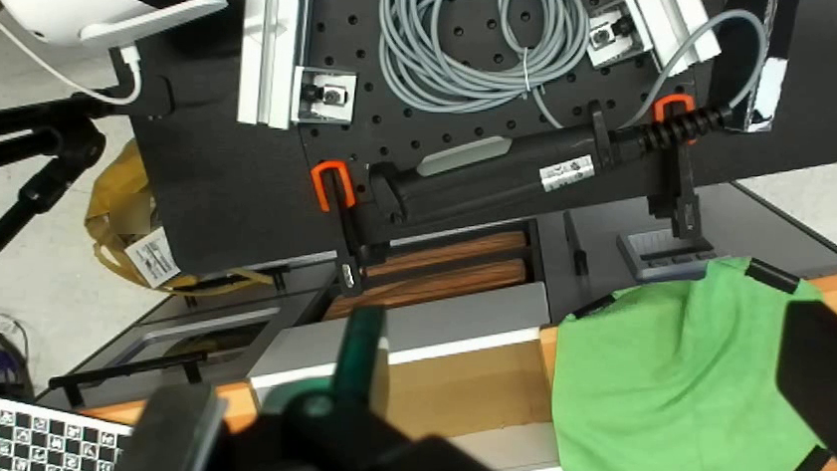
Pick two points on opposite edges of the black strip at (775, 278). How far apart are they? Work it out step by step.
Real span ≈ 5.1 cm
Endpoints: (748, 266), (796, 287)
Span in the image = √((796 - 748)² + (287 - 266)²) = 52 px
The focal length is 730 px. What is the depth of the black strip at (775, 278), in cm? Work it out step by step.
Depth = focal length × real span / span in the image = 730 × 5.1 / 52 = 71.6 cm
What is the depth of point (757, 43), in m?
0.622
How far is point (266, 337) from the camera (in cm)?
101.6
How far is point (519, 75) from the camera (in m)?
0.680
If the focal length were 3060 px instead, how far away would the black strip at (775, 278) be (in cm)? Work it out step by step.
Depth = focal length × real span / span in the image = 3060 × 5.1 / 52 = 300.1 cm
